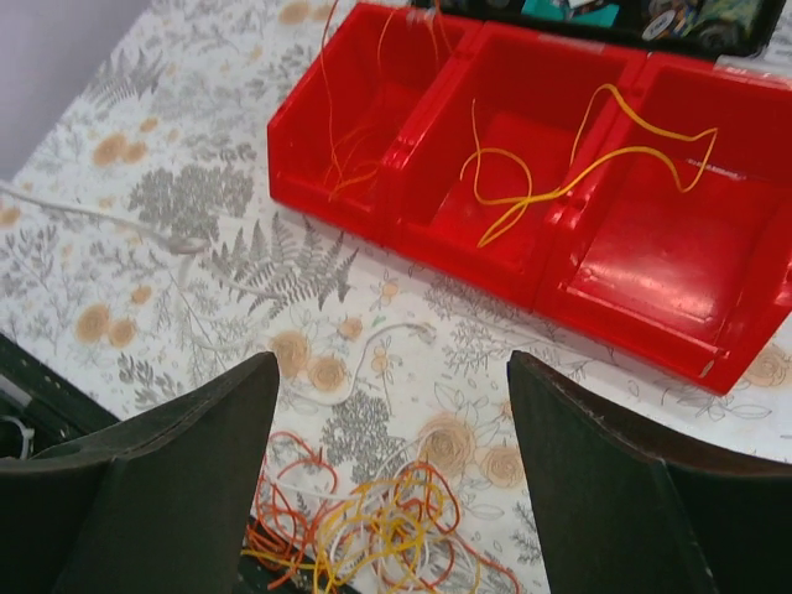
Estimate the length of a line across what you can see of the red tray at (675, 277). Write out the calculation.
True size ~ 18.0 cm
Edge pixels: (496, 293), (605, 46)
Size in the image = sqrt((605 - 496)**2 + (293 - 46)**2) = 270 px
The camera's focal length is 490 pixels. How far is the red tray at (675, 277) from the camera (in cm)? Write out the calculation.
Distance from the camera = focal length * true size / size in the image = 490 * 18.0 / 270 = 32.7 cm
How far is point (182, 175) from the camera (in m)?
0.505
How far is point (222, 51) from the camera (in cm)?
56.7
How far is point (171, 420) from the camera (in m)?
0.091
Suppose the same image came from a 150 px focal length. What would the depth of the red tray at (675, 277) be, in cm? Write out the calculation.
Distance from the camera = focal length * true size / size in the image = 150 * 18.0 / 270 = 10.0 cm
